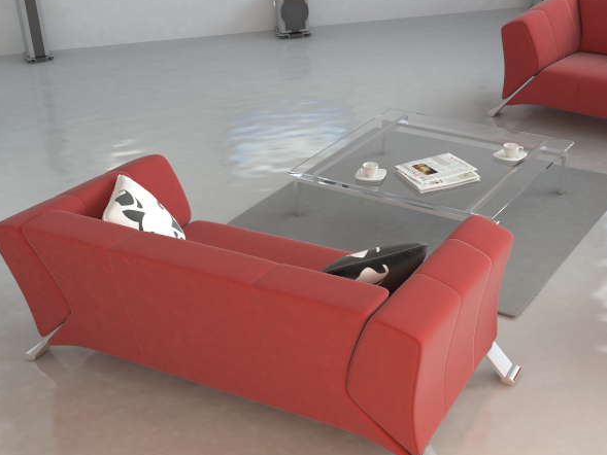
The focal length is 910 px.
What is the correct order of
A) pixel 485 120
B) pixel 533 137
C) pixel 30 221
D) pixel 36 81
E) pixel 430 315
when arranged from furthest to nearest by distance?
pixel 36 81
pixel 485 120
pixel 533 137
pixel 30 221
pixel 430 315

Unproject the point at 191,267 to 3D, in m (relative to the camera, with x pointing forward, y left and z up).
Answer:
(3.06, 0.38, -0.13)

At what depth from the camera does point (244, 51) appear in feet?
25.9

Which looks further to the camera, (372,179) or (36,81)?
(36,81)

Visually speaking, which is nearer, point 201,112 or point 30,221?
point 30,221

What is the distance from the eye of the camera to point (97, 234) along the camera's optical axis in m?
3.31

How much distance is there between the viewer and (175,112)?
660cm

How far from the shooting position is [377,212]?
4999 millimetres

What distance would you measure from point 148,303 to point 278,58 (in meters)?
4.75

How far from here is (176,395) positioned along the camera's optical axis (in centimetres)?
363

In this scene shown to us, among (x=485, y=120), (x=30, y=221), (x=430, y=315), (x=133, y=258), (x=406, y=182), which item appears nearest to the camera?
(x=430, y=315)

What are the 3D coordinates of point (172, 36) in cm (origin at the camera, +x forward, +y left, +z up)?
(834, 118, 173)

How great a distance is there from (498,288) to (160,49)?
528cm

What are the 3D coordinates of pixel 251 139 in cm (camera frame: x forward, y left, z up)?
(607, 34, 58)

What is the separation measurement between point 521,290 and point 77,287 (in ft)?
6.60

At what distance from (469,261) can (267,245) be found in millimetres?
1051

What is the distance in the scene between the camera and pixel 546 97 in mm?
5891

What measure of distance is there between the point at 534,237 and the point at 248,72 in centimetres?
340

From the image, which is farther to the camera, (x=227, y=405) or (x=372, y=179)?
(x=372, y=179)

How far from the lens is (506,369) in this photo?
3.63 m

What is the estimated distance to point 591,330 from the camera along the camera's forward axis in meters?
3.91

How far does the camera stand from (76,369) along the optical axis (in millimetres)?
3829

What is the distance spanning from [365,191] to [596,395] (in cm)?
160
